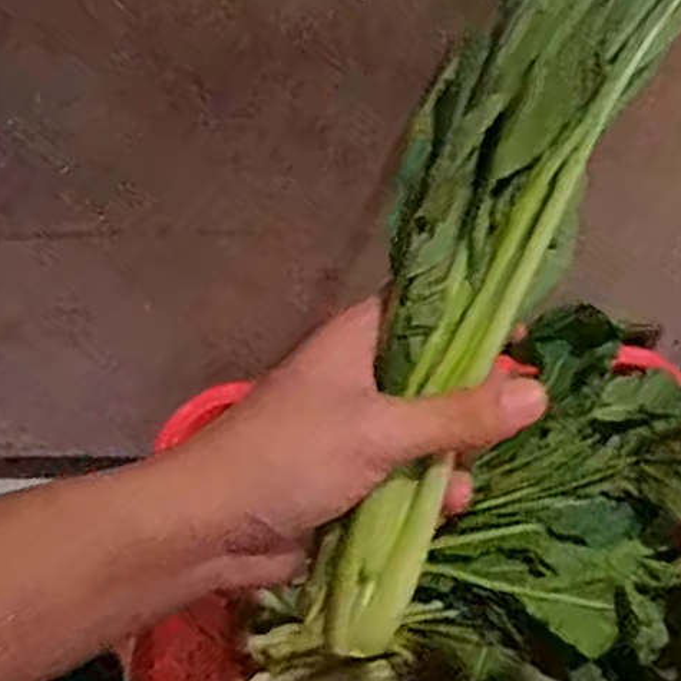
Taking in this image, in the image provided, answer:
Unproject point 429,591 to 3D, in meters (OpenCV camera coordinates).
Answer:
(0.075, 0.209, 0.708)

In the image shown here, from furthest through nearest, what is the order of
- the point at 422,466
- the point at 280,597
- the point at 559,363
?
the point at 280,597
the point at 559,363
the point at 422,466

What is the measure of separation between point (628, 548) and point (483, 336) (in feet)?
1.34

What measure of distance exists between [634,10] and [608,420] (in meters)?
0.40

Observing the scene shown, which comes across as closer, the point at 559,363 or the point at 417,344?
the point at 417,344

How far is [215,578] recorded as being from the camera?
1.004 feet

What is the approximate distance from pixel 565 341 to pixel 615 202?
0.382 feet

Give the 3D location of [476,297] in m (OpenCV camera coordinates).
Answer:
(0.052, -0.016, 0.317)

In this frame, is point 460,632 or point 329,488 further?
point 460,632

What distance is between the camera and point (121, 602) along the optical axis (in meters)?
0.30

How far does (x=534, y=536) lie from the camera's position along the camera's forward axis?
67.4 cm

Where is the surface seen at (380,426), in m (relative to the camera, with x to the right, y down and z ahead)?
(0.014, 0.030, 0.296)

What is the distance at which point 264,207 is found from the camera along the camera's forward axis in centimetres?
42.6

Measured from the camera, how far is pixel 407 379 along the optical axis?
0.31 m

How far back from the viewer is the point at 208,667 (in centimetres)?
76.0

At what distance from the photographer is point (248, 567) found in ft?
1.02

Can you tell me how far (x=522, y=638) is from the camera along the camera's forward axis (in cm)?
69.3

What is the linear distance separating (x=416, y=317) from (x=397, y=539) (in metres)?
0.08

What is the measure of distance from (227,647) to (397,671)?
0.15 metres

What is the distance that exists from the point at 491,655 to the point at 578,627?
0.314ft

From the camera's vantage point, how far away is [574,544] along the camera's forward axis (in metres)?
0.66

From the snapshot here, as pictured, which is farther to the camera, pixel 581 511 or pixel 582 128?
pixel 581 511

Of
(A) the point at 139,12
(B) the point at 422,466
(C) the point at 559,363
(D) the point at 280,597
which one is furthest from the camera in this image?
(D) the point at 280,597
